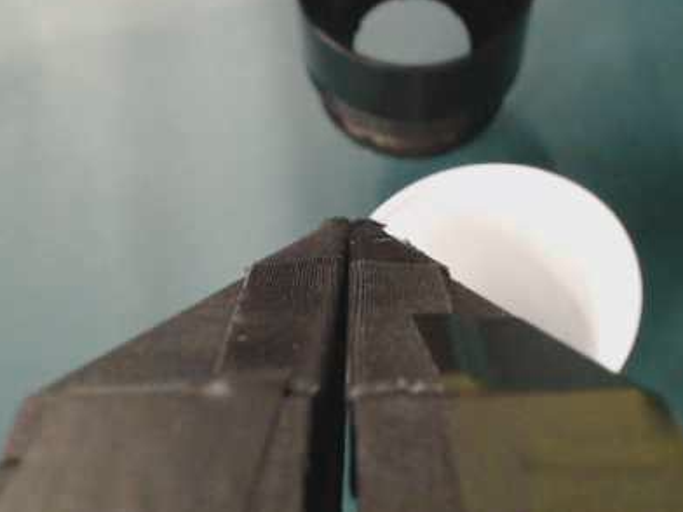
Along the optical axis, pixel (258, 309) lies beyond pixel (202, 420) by 2.3 centimetres.
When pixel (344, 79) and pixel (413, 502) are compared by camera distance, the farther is pixel (344, 79).
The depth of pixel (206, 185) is 39.8 centimetres.
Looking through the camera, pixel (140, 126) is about 41.7 centimetres away.
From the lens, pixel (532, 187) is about 29.5 centimetres away.
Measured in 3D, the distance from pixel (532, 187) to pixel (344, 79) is 6.1 centimetres.
